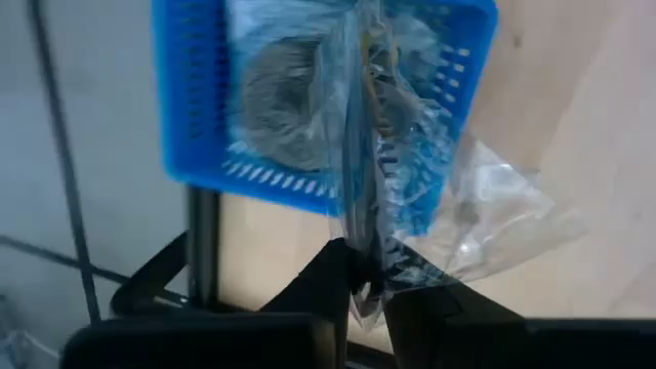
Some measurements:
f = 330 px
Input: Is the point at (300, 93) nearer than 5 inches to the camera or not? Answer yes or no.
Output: no
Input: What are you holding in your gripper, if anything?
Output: A clear plastic bag
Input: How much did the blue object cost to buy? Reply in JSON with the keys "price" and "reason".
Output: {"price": null, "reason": "I can't tell what it cost from a photo."}
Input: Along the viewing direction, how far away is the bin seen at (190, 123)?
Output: It's roughly 7 inches from the lens.
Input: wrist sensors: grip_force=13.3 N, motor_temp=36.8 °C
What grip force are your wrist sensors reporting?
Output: 13.3 N
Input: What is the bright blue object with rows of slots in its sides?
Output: A plastic basket
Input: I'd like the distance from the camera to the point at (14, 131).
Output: It's 37 inches away.
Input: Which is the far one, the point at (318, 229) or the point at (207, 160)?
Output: I think the point at (318, 229).
